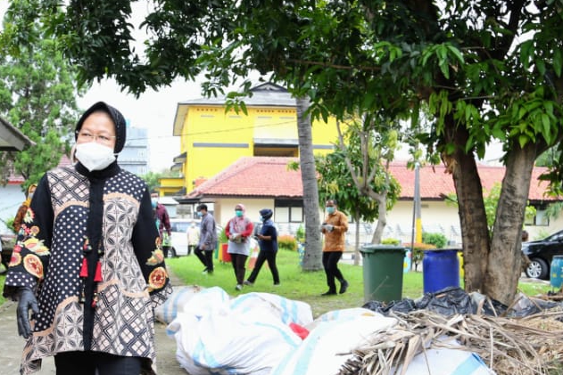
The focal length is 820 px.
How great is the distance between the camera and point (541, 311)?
5.33 meters

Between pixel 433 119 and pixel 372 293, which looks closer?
pixel 433 119

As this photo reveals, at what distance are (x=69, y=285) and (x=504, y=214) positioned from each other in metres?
4.46

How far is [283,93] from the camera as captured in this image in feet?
149

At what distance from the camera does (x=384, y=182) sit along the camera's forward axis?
728 inches

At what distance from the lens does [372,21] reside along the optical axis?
6301 millimetres

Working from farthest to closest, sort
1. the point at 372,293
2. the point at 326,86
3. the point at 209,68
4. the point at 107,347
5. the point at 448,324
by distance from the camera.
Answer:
the point at 372,293, the point at 209,68, the point at 326,86, the point at 448,324, the point at 107,347

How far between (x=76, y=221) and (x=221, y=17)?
7050 millimetres

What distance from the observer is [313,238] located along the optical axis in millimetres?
16688

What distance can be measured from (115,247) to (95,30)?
6.54 metres

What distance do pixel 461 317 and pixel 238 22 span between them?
543 centimetres

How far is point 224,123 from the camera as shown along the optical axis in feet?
148

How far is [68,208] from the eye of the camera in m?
3.23

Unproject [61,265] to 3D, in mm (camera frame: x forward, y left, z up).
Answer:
(3196, 872, -309)

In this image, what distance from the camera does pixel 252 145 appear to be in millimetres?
44999

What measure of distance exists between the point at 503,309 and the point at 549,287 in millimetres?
8857

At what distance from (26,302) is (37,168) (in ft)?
79.0

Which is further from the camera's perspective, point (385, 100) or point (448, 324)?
point (385, 100)

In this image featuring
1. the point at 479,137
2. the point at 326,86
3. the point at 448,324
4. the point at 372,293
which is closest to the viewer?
the point at 448,324

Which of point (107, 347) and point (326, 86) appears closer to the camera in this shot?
point (107, 347)

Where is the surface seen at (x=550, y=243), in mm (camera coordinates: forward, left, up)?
(20335, -6449, -1380)

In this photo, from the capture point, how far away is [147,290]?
3.32m

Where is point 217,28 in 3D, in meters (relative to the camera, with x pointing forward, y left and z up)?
(10.05, 0.78, 1.89)
